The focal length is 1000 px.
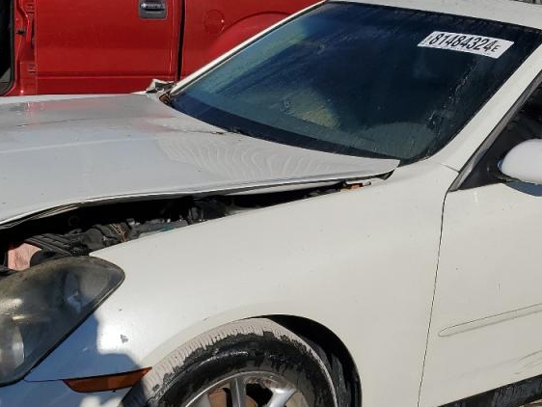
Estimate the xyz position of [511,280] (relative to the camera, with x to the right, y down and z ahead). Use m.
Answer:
(0.80, 0.26, 3.29)

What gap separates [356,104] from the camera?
12.2ft

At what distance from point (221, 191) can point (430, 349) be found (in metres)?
0.86

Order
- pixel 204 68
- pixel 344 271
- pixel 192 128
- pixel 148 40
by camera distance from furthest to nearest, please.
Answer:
pixel 148 40, pixel 204 68, pixel 192 128, pixel 344 271

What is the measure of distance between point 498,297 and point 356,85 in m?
1.02

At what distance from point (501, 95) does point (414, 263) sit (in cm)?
75

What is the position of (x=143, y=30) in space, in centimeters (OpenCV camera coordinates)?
(-85, -115, 686)

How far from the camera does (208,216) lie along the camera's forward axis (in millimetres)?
3239

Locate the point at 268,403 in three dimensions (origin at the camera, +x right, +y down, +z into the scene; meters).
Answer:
(-0.01, 0.58, 2.89)

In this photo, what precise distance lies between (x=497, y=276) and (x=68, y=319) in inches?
56.6

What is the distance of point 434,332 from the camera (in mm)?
3156

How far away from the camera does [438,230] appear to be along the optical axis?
310 centimetres

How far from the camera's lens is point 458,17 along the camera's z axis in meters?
3.92

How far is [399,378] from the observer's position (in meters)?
3.13

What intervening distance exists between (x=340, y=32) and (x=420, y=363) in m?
1.60

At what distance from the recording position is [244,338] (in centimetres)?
273

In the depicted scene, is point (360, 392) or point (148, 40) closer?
point (360, 392)

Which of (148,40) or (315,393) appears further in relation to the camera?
(148,40)

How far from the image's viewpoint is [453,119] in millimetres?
3423

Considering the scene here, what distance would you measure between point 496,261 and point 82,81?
404 cm

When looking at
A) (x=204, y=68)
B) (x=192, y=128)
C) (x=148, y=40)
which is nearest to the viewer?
(x=192, y=128)

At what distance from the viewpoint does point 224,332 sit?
2.71m
